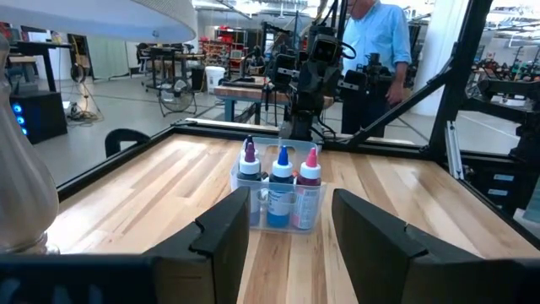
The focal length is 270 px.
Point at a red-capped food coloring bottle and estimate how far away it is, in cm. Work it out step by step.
Location: (306, 206)
Edges: (302, 229), (313, 148)
Size in pixels = sqrt((313 - 302)^2 + (229 - 148)^2) = 82 px
Real size ≈ 11.4 cm
Distance from the camera = focal length * real size / size in pixels = 270 * 11.4 / 82 = 37.5 cm
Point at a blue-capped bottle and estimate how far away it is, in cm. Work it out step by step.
Location: (280, 191)
Edges: (278, 227), (284, 146)
Size in pixels = sqrt((284 - 278)^2 + (227 - 146)^2) = 81 px
Real size ≈ 11.4 cm
Distance from the camera = focal length * real size / size in pixels = 270 * 11.4 / 81 = 38.0 cm
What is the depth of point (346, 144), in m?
0.740
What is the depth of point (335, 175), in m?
0.573
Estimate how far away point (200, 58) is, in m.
4.093
